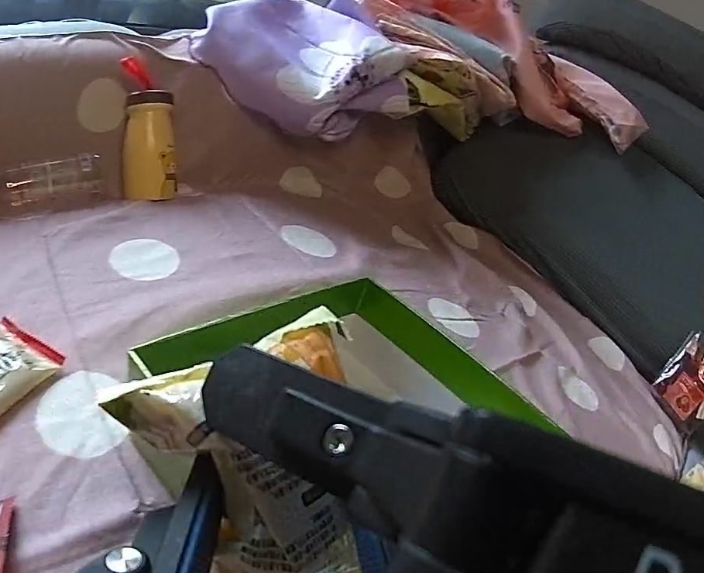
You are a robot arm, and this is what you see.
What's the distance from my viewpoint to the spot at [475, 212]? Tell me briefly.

The camera sees the spot at [475, 212] at a depth of 834 millimetres.

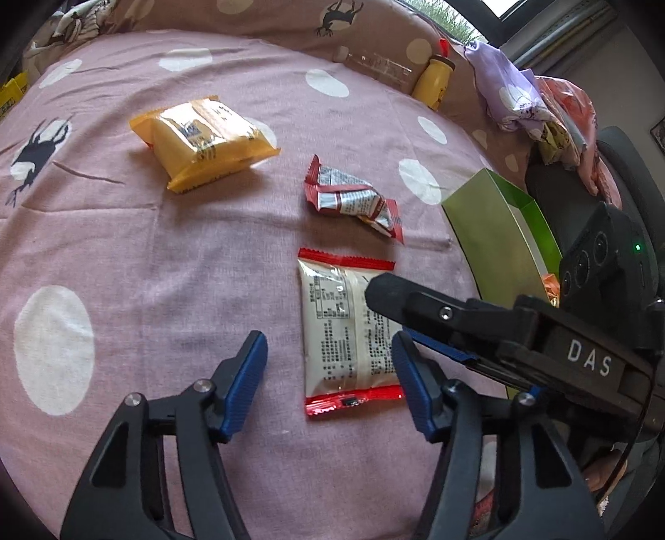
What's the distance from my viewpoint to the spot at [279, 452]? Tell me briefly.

The camera sees the spot at [279, 452] at a depth of 102 millimetres.

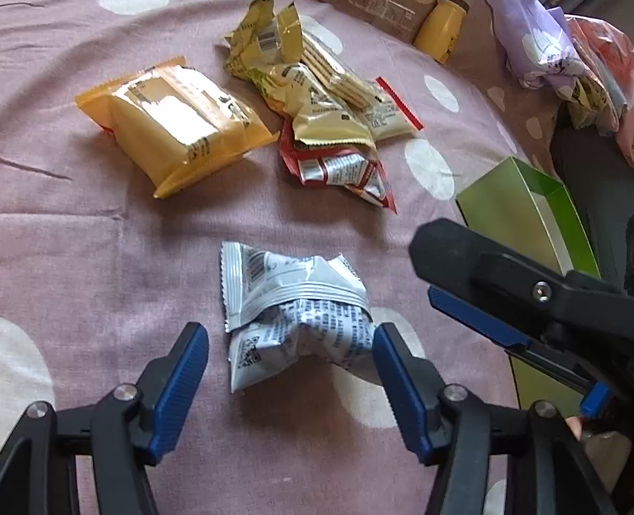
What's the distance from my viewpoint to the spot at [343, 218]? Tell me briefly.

The camera sees the spot at [343, 218] at a depth of 202 millimetres.

